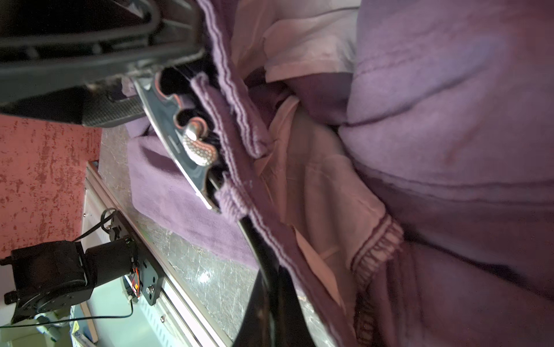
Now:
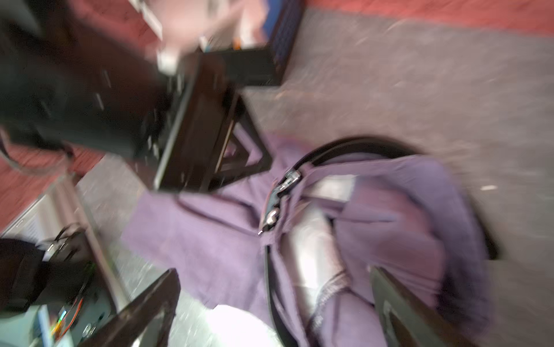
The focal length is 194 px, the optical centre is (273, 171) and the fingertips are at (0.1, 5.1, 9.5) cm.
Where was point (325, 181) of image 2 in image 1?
[305, 42]
